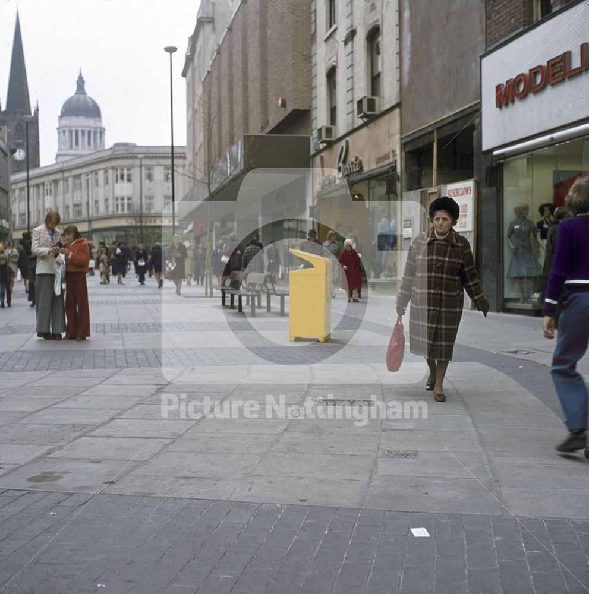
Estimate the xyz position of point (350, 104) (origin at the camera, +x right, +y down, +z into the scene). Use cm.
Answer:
(170, -586, 2478)

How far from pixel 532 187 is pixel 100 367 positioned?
9.14 meters

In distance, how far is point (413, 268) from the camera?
23.5 ft

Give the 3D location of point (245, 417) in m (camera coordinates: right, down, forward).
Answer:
(-0.38, 0.94, 6.30)

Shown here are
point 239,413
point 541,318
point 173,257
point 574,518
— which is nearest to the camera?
point 574,518

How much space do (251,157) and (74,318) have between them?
55.1ft

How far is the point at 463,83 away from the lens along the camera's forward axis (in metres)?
16.7

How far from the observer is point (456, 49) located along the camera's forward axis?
1695cm

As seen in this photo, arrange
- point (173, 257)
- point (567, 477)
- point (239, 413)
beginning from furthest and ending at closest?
1. point (173, 257)
2. point (239, 413)
3. point (567, 477)

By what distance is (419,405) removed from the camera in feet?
22.3

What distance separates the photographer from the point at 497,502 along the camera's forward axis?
412 cm

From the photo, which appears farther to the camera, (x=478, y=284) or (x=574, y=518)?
(x=478, y=284)

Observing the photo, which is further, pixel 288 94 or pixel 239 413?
pixel 288 94

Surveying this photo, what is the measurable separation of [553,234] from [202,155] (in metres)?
47.5

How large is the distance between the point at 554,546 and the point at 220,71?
47.5m

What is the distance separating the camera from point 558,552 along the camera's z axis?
3434 millimetres

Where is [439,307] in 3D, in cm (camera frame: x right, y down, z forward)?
(123, 9, 689)

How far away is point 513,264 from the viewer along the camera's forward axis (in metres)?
15.3

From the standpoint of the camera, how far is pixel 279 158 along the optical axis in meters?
29.2

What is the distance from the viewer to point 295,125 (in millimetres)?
31719

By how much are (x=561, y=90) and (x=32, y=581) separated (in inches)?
482

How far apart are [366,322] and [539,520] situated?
34.7 feet

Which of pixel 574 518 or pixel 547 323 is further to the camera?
pixel 547 323
